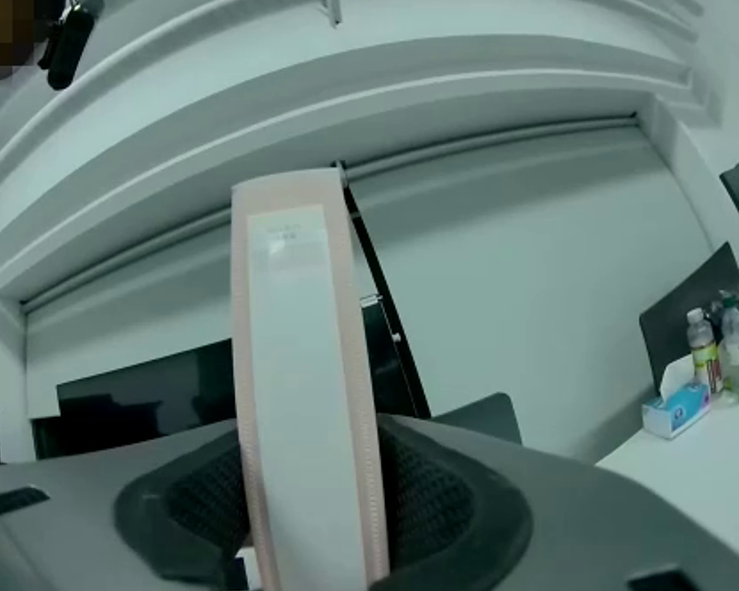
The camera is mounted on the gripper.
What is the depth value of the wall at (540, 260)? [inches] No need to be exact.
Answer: 33 inches.
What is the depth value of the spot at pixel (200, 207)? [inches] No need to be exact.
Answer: 32 inches.
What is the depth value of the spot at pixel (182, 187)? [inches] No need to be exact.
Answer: 28 inches.
